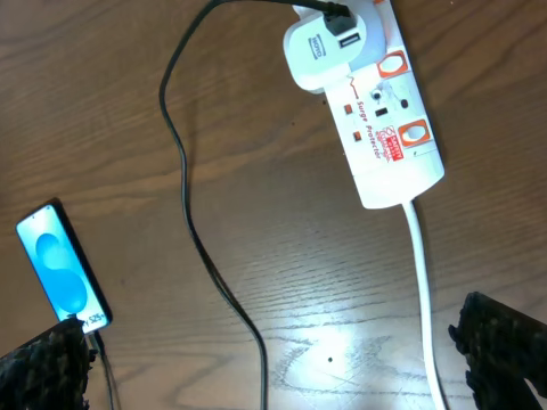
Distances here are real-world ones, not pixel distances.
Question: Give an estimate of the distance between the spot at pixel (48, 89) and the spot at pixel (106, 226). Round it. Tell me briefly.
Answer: approx 7 inches

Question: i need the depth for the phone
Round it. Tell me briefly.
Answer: That's 17 inches.

